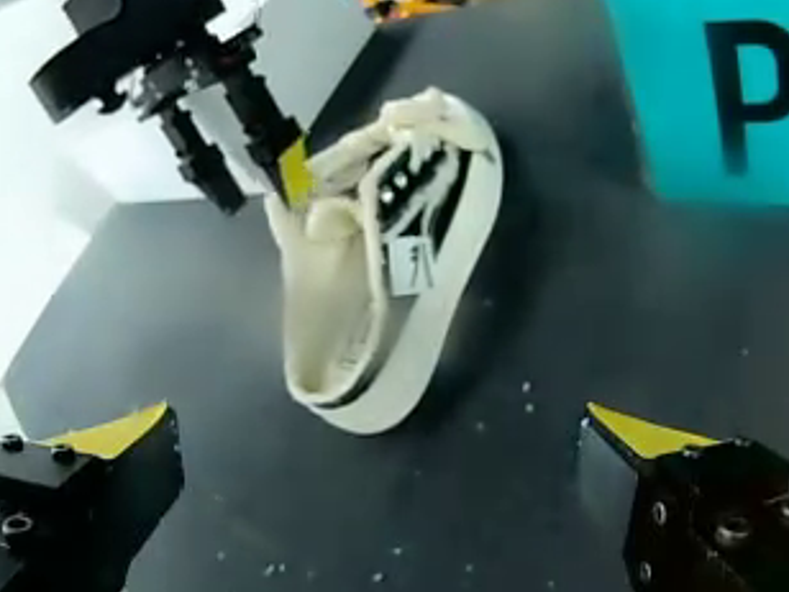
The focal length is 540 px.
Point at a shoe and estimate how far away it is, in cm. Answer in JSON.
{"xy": [375, 272], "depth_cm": 30.3}
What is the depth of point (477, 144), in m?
0.357
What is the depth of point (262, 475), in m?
0.331
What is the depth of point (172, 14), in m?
0.255
